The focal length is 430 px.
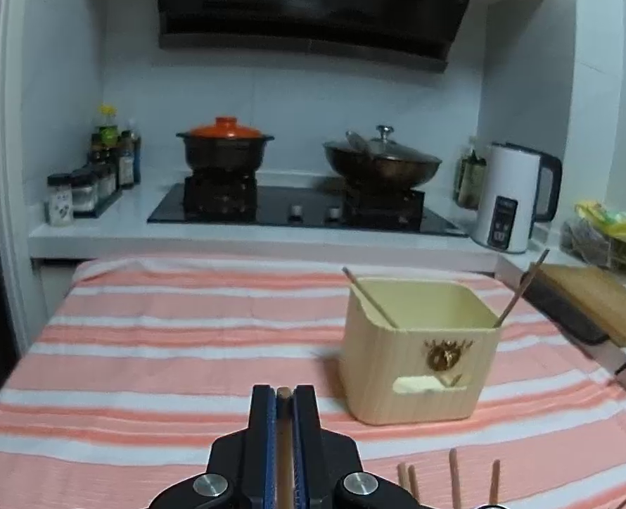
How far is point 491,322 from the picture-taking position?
470mm

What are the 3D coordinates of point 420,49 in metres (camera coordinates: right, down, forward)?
(0.340, -0.637, 1.220)

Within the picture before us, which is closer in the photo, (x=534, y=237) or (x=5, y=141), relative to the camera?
(x=5, y=141)

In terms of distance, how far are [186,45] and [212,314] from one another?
95.7cm

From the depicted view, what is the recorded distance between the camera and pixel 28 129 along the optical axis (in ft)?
2.372

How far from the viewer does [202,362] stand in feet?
1.735

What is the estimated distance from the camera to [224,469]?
0.079 meters

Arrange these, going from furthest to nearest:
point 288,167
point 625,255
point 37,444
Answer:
point 288,167 → point 625,255 → point 37,444

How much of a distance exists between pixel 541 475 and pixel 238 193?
906 millimetres

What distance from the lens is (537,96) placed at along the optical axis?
108.0 cm

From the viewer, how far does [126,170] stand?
1.188m

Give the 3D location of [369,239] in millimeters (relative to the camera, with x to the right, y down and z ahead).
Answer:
(120, -33, 919)

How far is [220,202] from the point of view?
102.8 cm

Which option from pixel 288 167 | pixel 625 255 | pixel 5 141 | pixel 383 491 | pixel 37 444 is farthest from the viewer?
pixel 288 167

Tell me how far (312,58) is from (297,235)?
2.290 ft

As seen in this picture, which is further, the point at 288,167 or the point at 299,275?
the point at 288,167

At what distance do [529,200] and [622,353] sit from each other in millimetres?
460

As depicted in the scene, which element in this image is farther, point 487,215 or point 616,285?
point 487,215

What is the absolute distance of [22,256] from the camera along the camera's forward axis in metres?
0.737

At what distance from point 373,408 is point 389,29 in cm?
109.7

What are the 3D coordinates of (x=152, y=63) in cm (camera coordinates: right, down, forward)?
(-48.6, -60.8, 120.3)

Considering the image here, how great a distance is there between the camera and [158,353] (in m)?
0.537

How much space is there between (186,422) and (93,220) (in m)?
0.633
